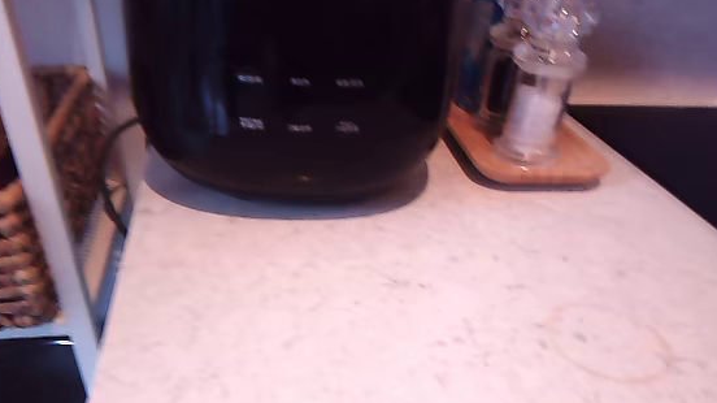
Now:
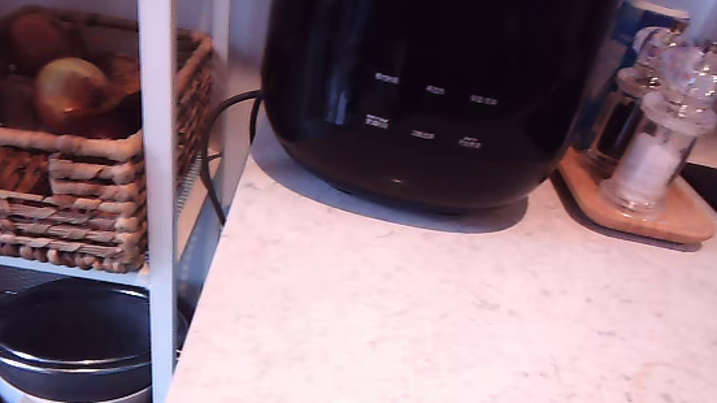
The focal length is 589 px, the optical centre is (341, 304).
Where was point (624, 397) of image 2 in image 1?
[538, 345]
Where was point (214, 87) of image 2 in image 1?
[103, 118]
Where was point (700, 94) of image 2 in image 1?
[565, 37]
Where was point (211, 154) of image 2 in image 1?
[111, 186]
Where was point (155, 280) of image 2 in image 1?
[73, 325]
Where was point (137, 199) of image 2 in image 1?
[31, 248]
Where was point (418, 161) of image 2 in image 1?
[304, 156]
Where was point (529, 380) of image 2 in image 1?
[445, 347]
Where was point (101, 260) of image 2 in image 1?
[11, 317]
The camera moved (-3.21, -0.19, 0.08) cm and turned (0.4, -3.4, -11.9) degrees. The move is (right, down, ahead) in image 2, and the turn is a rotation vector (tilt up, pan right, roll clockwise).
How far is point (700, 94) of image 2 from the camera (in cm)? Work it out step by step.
Match in image 1: (565, 37)
Lens distortion: small
With the camera's turn undone = (565, 37) rotated by (-0.4, 3.4, 11.9) degrees = (657, 91)
Shift in x = 657 − 700 = -43 px
Pixels from centre = 657 − 341 = 316 px
Depth = (focal length × move right − pixels from centre × move ahead) / shift = (589 × (-3.21) − 316 × 0.08) / (-43) = (-1890.69 − 25.28) / (-43) = -1915.97 / (-43) = 44.6 cm
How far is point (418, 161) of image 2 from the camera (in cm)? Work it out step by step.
Match in image 1: (304, 156)
Lens distortion: small
With the camera's turn undone = (304, 156) rotated by (-0.4, 3.4, 11.9) degrees = (370, 160)
Shift in x = 370 − 418 = -48 px
Pixels from centre = 370 − 341 = 29 px
Depth = (focal length × move right − pixels from centre × move ahead) / shift = (589 × (-3.21) − 29 × 0.08) / (-48) = (-1890.69 − 2.32) / (-48) = -1893.01 / (-48) = 39.4 cm
